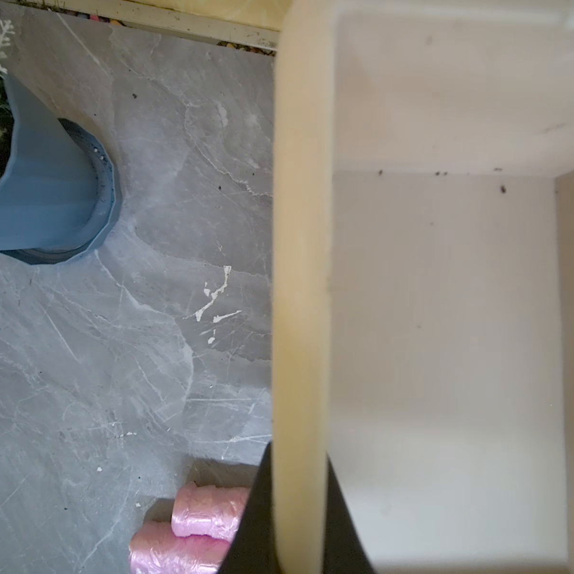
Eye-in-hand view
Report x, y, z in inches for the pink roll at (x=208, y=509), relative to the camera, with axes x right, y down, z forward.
-2.8, 7.6, 11.2
